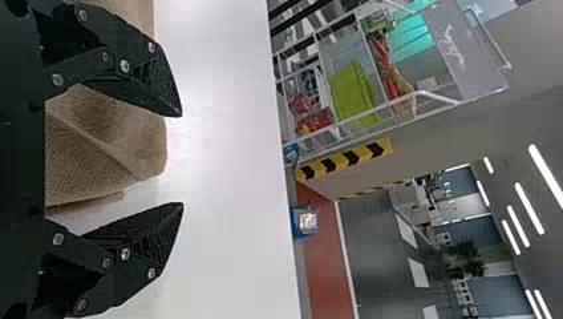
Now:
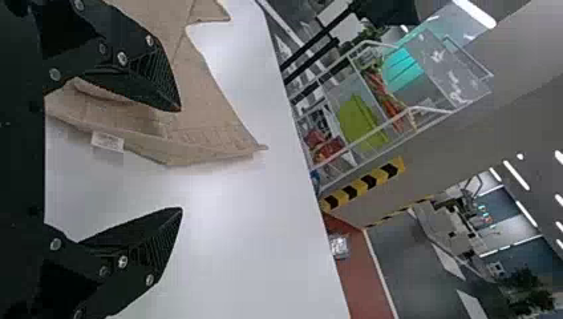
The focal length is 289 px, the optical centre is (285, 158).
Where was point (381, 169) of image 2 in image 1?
[366, 147]
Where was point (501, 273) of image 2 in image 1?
[447, 242]
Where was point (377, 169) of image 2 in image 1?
[362, 146]
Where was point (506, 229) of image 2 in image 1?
[462, 205]
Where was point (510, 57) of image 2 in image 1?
[532, 46]
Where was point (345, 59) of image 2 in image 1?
[352, 15]
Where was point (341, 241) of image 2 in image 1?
[312, 216]
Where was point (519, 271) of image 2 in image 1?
[463, 242]
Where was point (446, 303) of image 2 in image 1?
[396, 268]
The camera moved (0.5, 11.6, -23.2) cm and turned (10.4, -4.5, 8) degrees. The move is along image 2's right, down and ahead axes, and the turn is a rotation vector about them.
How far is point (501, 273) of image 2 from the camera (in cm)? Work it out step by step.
Match in image 1: (447, 242)
Lens distortion: small
Without the rotation = (447, 242) rotated by (-10.4, 4.5, -8) degrees = (506, 280)
Parallax in y = 280 - 273 = 7 px, too small to triangulate
Estimated depth ≈ 929.4 cm
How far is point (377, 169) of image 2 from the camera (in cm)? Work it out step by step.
Match in image 1: (362, 146)
Lens distortion: small
Without the rotation = (362, 146) rotated by (-10.4, 4.5, -8) degrees = (389, 186)
Parallax in y = 186 - 169 = 17 px
Pixels from centre = 186 - 158 = 28 px
Depth = (focal length * move down - pixels from centre * move ahead) / parallax = (289 * 11.6 - 28 * (-23.2)) / 17 = (3352.4 - (-649.6)) / 17 = 4002 / 17 = 235.4 cm
